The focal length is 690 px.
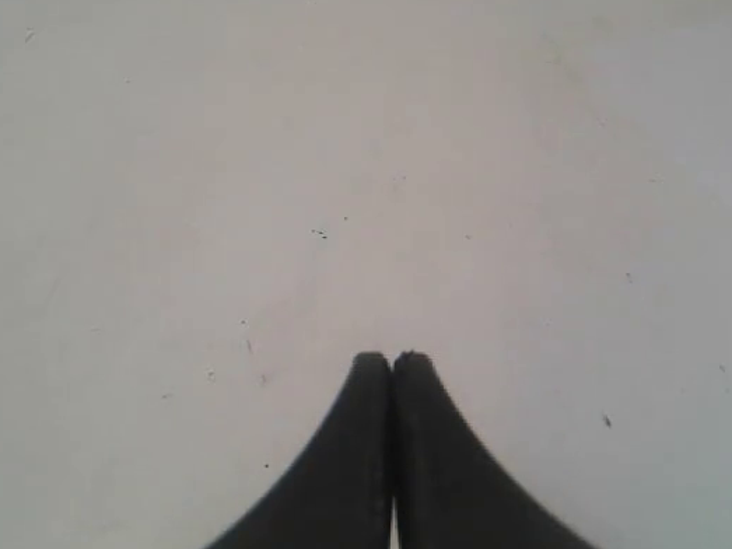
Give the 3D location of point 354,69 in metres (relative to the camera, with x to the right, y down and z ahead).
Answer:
(-0.007, -0.124, 0.410)

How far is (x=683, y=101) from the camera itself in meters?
0.399

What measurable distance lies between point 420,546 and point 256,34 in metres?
0.414

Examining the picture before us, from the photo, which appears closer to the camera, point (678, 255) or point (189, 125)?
point (678, 255)

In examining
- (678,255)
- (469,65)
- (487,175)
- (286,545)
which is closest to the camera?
(286,545)

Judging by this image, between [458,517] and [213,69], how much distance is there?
0.376 meters

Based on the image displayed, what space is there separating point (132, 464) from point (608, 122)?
0.976 feet

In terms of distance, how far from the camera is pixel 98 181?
0.330 meters

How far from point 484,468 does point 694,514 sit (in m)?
0.185

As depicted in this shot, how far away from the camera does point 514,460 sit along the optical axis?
24.3 centimetres

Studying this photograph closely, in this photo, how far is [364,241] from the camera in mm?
311

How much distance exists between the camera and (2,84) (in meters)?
0.381

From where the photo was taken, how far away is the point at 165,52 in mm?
413

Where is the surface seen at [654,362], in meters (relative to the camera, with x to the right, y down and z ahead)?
(0.113, 0.034, 0.272)

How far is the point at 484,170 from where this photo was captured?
0.350 m

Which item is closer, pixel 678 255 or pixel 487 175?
pixel 678 255

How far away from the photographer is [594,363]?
0.888 ft

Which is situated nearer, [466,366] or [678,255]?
[466,366]

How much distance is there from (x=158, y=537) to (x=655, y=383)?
0.183 metres

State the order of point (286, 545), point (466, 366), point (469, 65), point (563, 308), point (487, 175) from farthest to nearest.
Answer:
1. point (469, 65)
2. point (487, 175)
3. point (563, 308)
4. point (466, 366)
5. point (286, 545)

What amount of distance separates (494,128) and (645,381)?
166 mm

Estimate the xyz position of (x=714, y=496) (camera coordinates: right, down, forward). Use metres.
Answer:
(0.117, 0.074, 0.237)

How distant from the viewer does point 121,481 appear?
23.4cm
